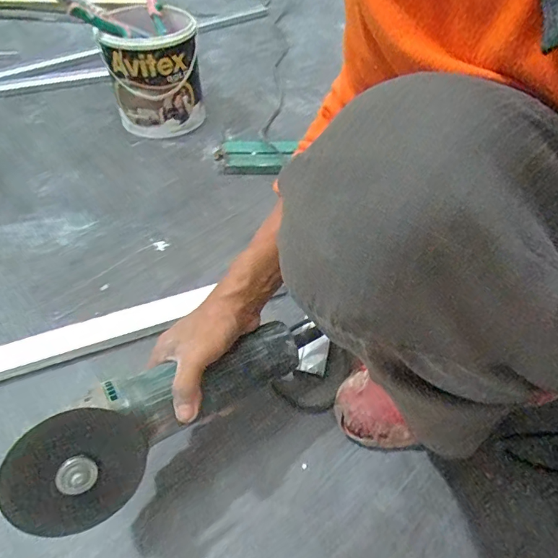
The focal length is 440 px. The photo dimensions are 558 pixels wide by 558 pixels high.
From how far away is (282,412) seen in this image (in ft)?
1.671

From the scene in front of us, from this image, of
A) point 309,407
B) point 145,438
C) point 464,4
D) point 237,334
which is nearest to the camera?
point 464,4

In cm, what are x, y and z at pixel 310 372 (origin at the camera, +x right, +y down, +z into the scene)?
(3.9, 11.4, 53.3)

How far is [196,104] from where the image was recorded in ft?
2.921

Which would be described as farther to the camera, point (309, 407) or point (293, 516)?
point (309, 407)

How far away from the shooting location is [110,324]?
0.571m

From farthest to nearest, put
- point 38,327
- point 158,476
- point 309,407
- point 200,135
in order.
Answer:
point 200,135 → point 38,327 → point 309,407 → point 158,476

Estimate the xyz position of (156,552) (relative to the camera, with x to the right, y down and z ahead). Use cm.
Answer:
(-11.7, 26.2, 42.3)

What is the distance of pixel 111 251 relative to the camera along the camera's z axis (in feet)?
2.260

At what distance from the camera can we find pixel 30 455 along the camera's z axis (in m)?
0.326

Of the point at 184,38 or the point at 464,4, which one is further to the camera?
the point at 184,38

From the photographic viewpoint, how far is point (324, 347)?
54.3cm

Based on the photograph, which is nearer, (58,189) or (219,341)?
(219,341)

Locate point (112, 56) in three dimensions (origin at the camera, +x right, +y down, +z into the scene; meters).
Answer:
(-0.296, -0.394, 0.769)

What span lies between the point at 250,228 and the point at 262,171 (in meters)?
0.151

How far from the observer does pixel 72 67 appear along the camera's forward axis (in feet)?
3.587

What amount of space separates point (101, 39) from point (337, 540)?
830 millimetres

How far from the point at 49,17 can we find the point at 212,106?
0.804 meters

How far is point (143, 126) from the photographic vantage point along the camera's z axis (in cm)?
88.3

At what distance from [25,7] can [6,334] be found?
50.26 inches

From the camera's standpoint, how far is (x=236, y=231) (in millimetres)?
714

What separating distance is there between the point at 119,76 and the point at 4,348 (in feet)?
1.711

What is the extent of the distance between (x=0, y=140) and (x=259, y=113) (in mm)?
525
